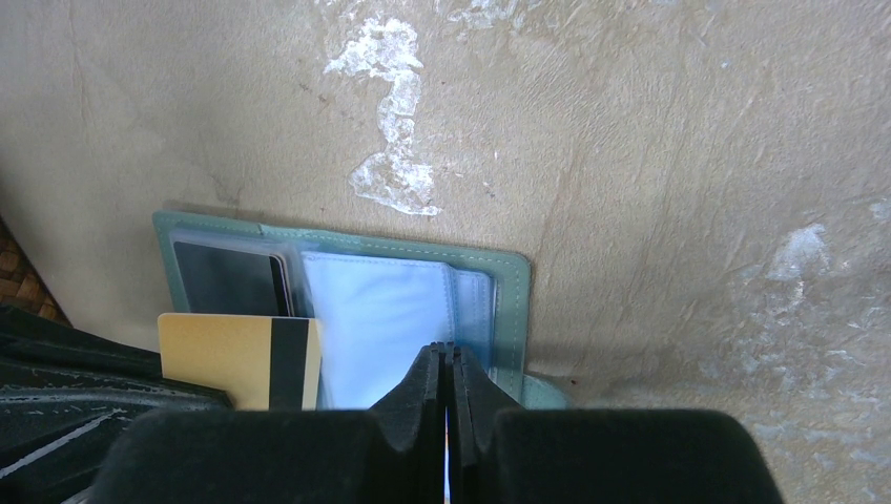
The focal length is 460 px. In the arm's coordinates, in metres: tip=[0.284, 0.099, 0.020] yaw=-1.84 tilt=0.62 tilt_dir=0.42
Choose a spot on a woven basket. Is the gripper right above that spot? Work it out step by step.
Woven basket: at (23, 289)
Spot straight below the gripper: (463, 349)
Offset right in the picture ≈ -0.255 m
Offset up in the picture ≈ -0.009 m (measured in the arm's xy plane; from this camera angle, the point appears above the landing spot)
Picture right, in the arm's axes = (cos(yaw), sin(yaw)) = (cos(-1.84), sin(-1.84)) = (-0.266, -0.964)
Picture up, in the arm's axes = (-sin(yaw), cos(yaw)) = (0.964, -0.266)
Move = offset right * picture right + offset up * picture up = -0.255 * (-0.266, -0.964) + (-0.009) * (0.964, -0.266) = (0.059, 0.248) m
Target = tip + move = (0.284, 0.099) + (0.059, 0.248) = (0.343, 0.347) m
Distance to move = sqrt(0.059^2 + 0.248^2) = 0.255 m
Lined up (within 0.02 m)? 0.255 >= 0.02, so no
